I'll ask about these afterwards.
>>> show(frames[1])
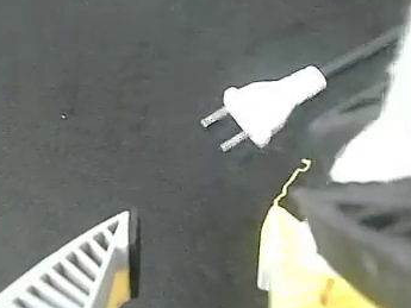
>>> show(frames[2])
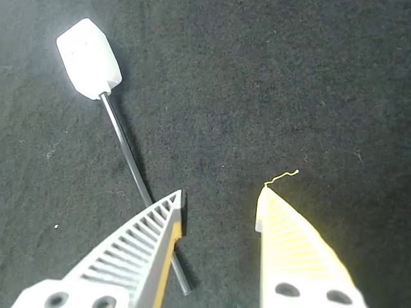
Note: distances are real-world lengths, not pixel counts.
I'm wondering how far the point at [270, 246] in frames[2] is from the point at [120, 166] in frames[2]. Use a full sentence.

Going straight from the point at [120, 166] in frames[2] to the point at [270, 246] in frames[2] covers 4.6 inches.

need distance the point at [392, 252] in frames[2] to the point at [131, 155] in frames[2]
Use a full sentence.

A straight line from the point at [392, 252] in frames[2] to the point at [131, 155] in frames[2] would be 5.6 inches long.

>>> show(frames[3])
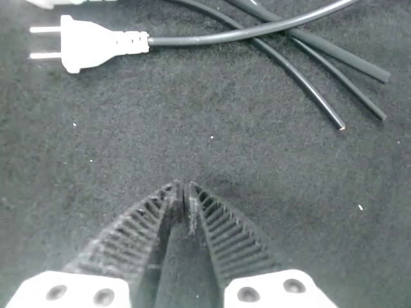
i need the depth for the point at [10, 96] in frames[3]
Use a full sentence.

Relative to the camera, the point at [10, 96] in frames[3] sits at a depth of 5.4 inches.

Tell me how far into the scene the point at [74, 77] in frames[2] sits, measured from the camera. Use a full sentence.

Looking through the camera, the point at [74, 77] in frames[2] is about 7.6 inches away.

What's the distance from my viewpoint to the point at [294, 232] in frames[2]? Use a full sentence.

The camera's distance to the point at [294, 232] in frames[2] comes out to 3.8 inches.

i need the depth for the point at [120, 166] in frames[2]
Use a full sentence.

The camera sees the point at [120, 166] in frames[2] at a depth of 7.3 inches.

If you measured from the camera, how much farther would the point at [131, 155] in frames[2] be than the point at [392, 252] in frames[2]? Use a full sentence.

From the camera, the point at [131, 155] in frames[2] is more distant than the point at [392, 252] in frames[2] by 2.0 inches.

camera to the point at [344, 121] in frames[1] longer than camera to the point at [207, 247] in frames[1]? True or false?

false

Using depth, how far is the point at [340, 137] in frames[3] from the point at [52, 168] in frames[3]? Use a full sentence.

The straight-line distance between the point at [340, 137] in frames[3] and the point at [52, 168] in frames[3] is 5.3 inches.

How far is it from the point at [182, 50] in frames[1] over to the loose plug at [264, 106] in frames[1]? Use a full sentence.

Taking depth into account, the point at [182, 50] in frames[1] and the loose plug at [264, 106] in frames[1] are 2.2 inches apart.

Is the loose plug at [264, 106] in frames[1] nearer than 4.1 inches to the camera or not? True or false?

false

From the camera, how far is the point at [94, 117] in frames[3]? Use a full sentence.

From the lens, the point at [94, 117] in frames[3] is about 5.4 inches away.

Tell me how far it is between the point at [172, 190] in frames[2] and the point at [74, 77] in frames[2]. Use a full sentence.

The straight-line distance between the point at [172, 190] in frames[2] and the point at [74, 77] in frames[2] is 4.0 inches.

